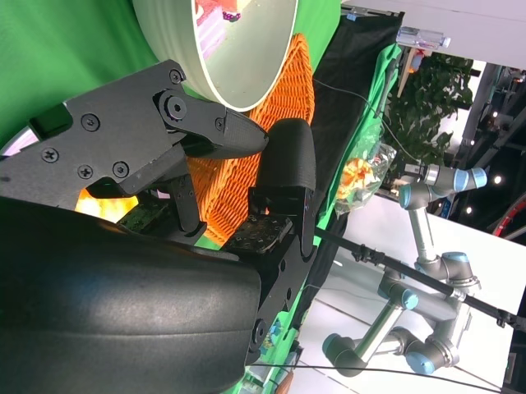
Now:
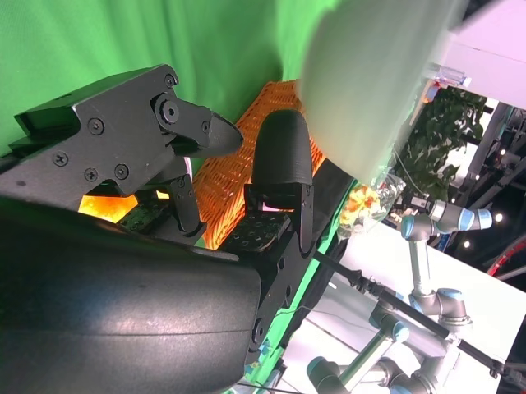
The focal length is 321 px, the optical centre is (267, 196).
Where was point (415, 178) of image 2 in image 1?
[409, 150]
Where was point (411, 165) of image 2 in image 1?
[404, 138]
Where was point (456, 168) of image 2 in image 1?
[449, 135]
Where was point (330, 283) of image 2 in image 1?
[336, 261]
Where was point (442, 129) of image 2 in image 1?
[431, 97]
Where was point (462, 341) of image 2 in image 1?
[467, 295]
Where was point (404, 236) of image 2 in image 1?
[403, 206]
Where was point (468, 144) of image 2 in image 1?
[459, 110]
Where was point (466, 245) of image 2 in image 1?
[468, 211]
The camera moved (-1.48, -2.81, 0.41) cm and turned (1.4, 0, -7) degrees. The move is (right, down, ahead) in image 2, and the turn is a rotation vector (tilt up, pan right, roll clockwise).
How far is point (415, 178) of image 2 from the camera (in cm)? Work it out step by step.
In image 1: (409, 150)
Lens distortion: small
Without the rotation = (409, 150) rotated by (-1.4, 0, 7) degrees = (413, 176)
Parallax in x = 413 - 415 = -2 px, too small to triangulate
Estimated depth ~ 339.0 cm
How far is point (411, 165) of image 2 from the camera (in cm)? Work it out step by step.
In image 1: (404, 138)
Lens distortion: small
Without the rotation = (404, 138) rotated by (-1.4, 0, 7) degrees = (409, 163)
Parallax in x = 409 - 411 = -2 px, too small to triangulate
Estimated depth ~ 337.4 cm
